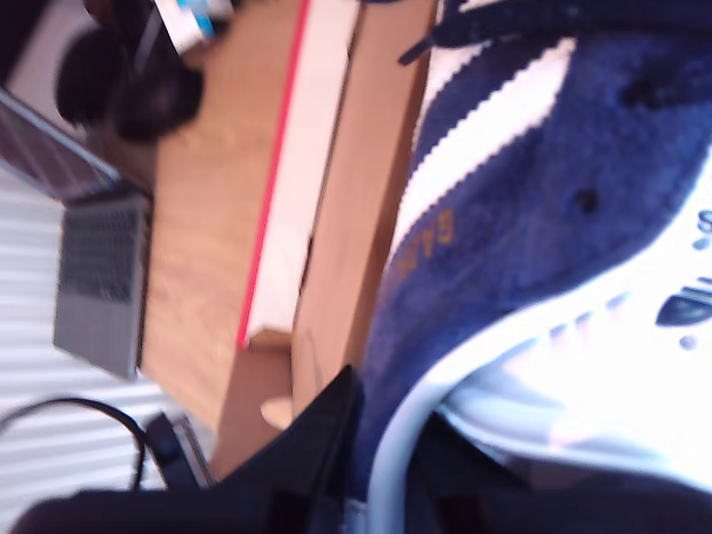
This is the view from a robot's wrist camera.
Prompt: how far away is point <95, 298> from the camera in this shot
A rough figure will do.
Response: 79 cm

Prompt: Please estimate how far point <155, 223> lies from point <279, 274>. A rough figure will do.
Response: 33 cm

Prompt: What distance is there between point <252, 56> and point <98, 283>? A rough figure will do.
Response: 44 cm

Prompt: Is point <279, 274> at a shallower depth than point <252, 56>?
Response: yes

Prompt: Compute the depth of point <208, 190> in camera coordinates. A rough figure will do.
Response: 57 cm

Prompt: Of the two, point <98, 283> and point <212, 20>, which one is farther back?
Response: point <98, 283>

Prompt: From this vantage point, how far off is point <155, 223>? A rough figure will do.
Response: 67 cm

